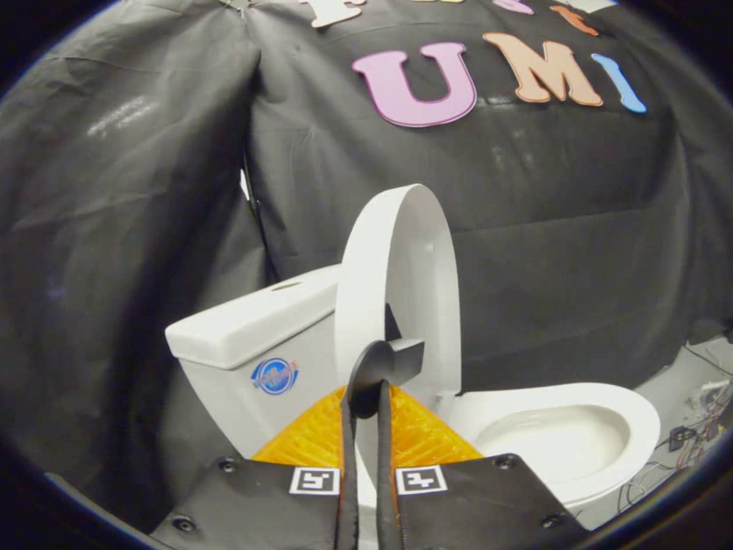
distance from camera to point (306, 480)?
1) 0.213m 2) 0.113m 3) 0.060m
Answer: 3)
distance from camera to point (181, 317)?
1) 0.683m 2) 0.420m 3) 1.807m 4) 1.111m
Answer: 2)
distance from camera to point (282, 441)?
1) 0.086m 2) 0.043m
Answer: 1)
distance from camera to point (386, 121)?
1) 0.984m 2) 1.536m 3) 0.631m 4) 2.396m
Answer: 3)
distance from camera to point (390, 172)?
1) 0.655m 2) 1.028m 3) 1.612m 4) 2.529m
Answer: 1)
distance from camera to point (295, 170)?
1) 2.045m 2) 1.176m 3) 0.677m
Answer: 3)
